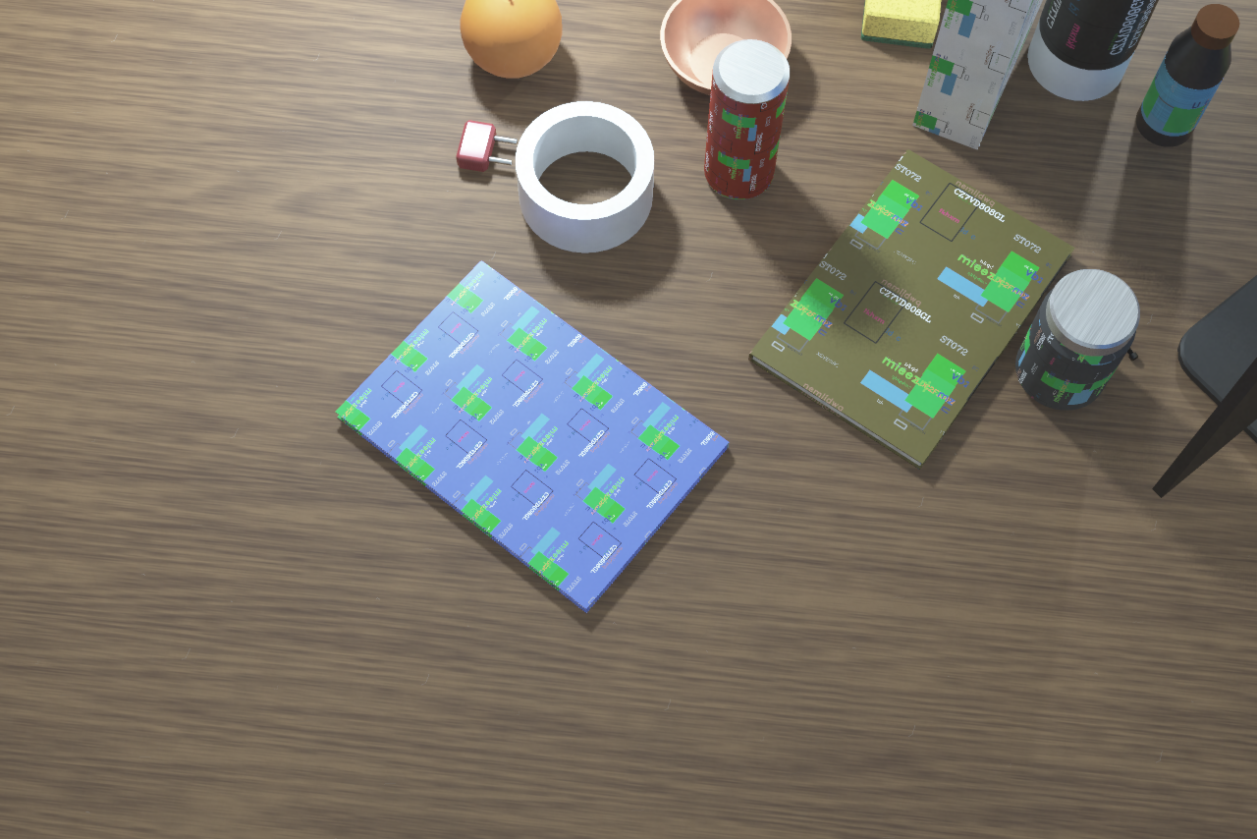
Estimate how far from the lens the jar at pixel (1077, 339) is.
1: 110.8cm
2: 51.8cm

1

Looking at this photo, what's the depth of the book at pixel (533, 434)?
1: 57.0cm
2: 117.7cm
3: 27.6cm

2

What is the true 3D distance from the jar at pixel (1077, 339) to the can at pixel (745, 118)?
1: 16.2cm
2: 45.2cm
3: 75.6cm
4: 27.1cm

4

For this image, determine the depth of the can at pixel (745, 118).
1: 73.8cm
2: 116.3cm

2

